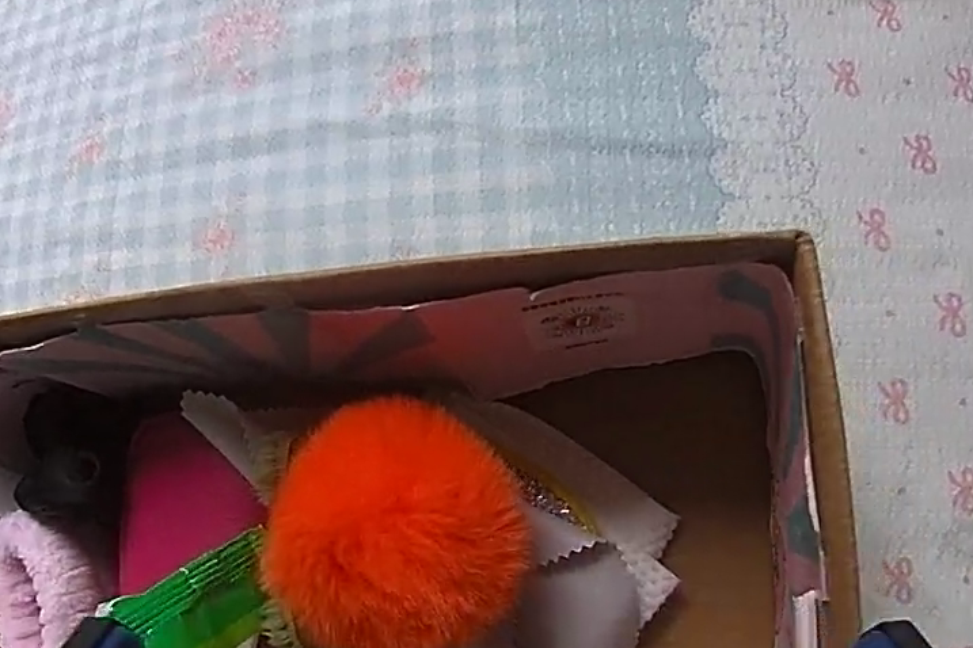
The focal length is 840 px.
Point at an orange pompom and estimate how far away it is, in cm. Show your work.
Pixel: (394, 534)
Edge pixels: (300, 631), (487, 444)
Apparent size = √((487 − 300)² + (631 − 444)²) = 264 px
Real size ≈ 7.0 cm
Depth = focal length × real size ÷ apparent size = 840 × 7.0 ÷ 264 = 22.3 cm
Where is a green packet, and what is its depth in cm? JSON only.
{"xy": [198, 626], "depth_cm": 22.0}
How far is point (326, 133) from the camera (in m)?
0.328
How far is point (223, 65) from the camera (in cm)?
34.7
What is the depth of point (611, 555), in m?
0.253
